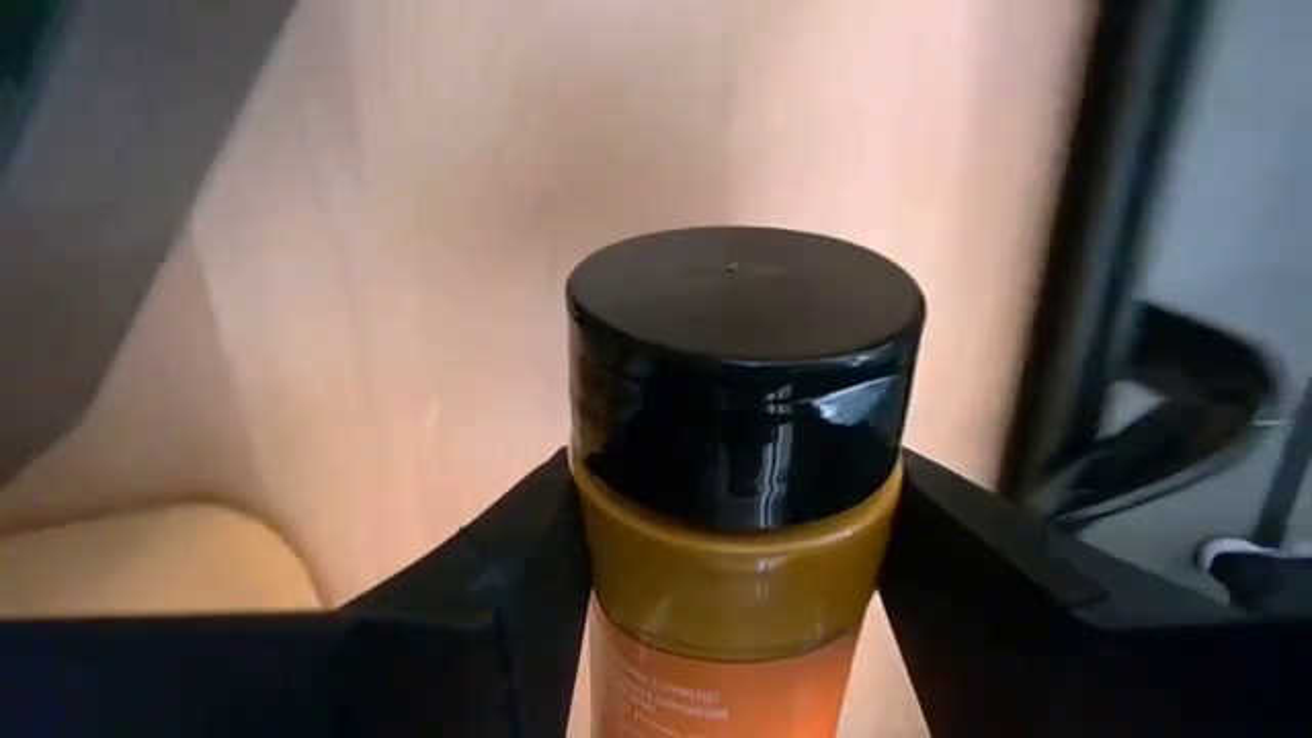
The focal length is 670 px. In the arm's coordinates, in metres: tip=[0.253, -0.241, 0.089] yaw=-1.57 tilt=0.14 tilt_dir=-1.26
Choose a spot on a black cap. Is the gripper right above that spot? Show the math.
Black cap: at (745, 370)
Going straight down, the gripper lands at: (718, 482)
Error right in the picture ≈ -0.005 m, ignoring height (the point only appears right of the landing spot because of the viewpoint)
Error up in the picture ≈ 0.030 m
Picture right, in the arm's axes = (cos(yaw), sin(yaw)) = (cos(-1.57), sin(-1.57)) = (0.001, -1.000)
Picture up, in the arm's axes = (-sin(yaw), cos(yaw)) = (1.000, 0.001)
Move = error right × picture right + error up × picture up = -0.005 × (0.001, -1.000) + 0.030 × (1.000, 0.001) = (0.030, 0.005) m
Target = tip + move = (0.253, -0.241) + (0.030, 0.005) = (0.283, -0.236) m
Distance to move = √(0.030² + 0.005²) = 0.030 m
Lined up (within 0.02 m)? 0.030 ≥ 0.02, so no
